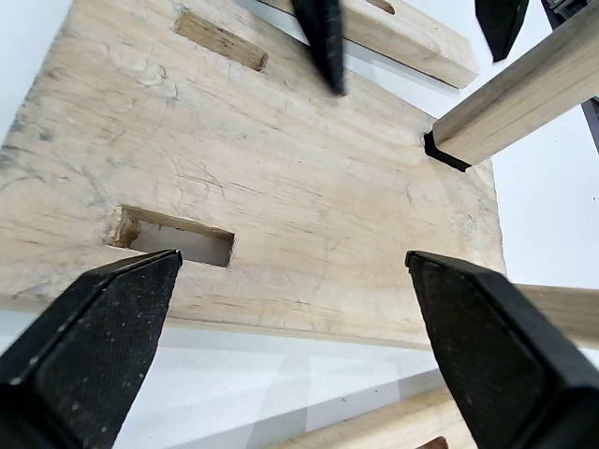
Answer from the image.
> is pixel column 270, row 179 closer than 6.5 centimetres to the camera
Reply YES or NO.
NO
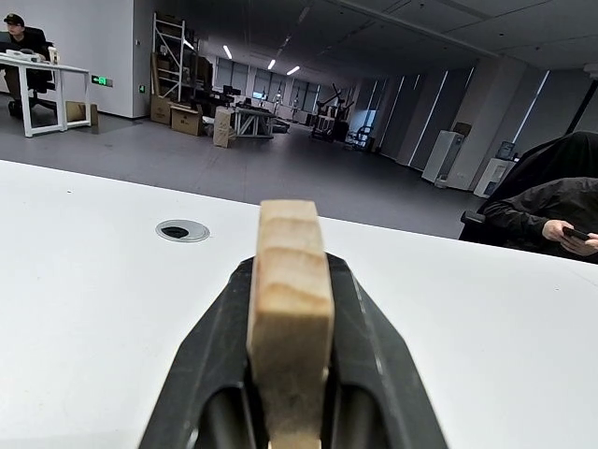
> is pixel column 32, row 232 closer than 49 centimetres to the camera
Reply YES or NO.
YES
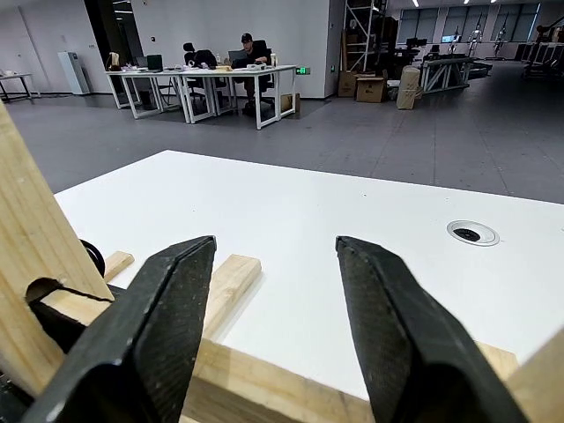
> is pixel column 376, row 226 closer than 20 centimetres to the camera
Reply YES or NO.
NO
